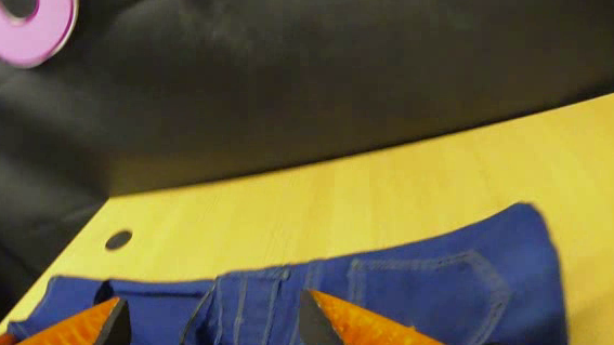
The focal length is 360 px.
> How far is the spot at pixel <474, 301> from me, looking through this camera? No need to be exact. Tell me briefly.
The distance from the camera to the spot at pixel <474, 301> is 0.25 meters.
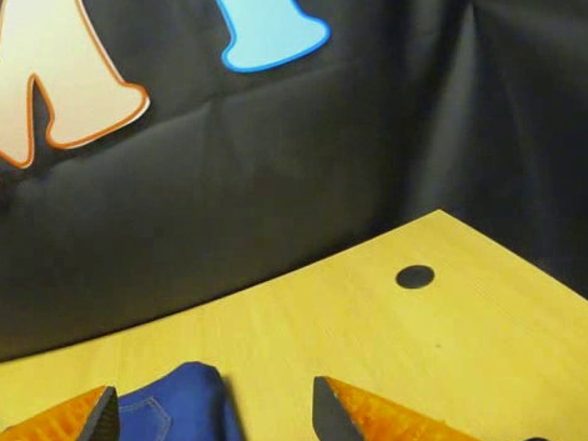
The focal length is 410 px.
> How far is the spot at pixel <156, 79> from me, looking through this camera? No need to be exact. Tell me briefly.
The distance from the camera to the spot at pixel <156, 79> is 0.52 meters.
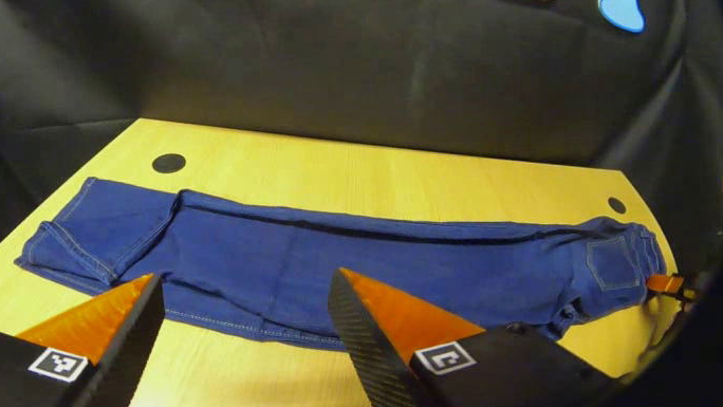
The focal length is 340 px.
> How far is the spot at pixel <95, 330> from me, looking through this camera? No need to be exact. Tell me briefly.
The distance from the camera to the spot at pixel <95, 330> is 0.08 meters.
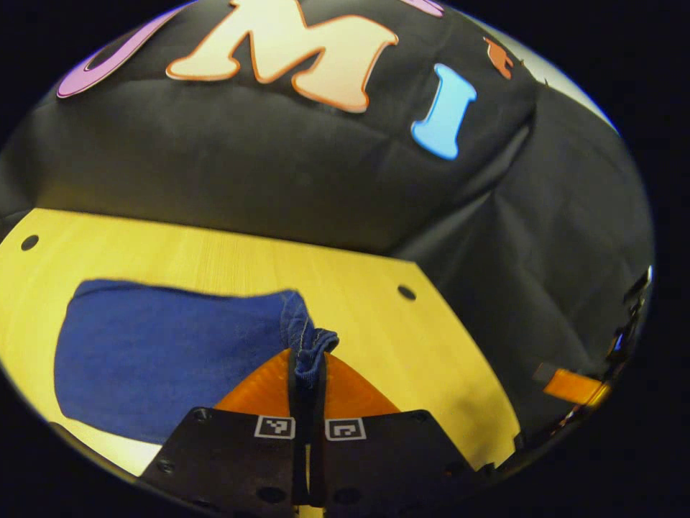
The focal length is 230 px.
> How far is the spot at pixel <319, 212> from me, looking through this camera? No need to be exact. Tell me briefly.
The distance from the camera to the spot at pixel <319, 212> is 0.44 meters.
